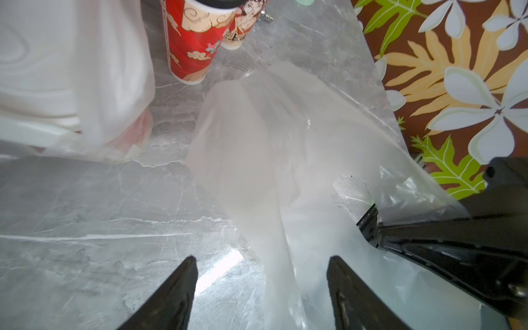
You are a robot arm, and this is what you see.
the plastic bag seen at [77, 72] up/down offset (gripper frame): up by 0.084 metres
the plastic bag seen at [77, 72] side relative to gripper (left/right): left
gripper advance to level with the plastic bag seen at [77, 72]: 0.044 metres
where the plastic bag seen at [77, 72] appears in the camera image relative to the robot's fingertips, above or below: above
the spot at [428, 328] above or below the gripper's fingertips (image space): below
